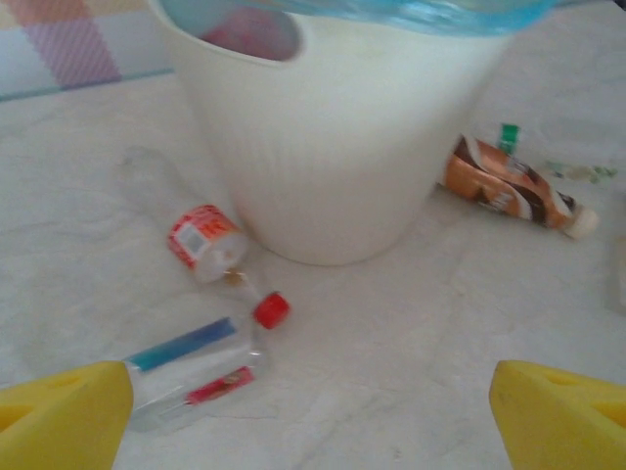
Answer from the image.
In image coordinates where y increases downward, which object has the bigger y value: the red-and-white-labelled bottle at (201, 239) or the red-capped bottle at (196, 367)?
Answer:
the red-capped bottle
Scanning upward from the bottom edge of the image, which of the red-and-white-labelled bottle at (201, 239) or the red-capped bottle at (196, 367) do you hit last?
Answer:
the red-and-white-labelled bottle
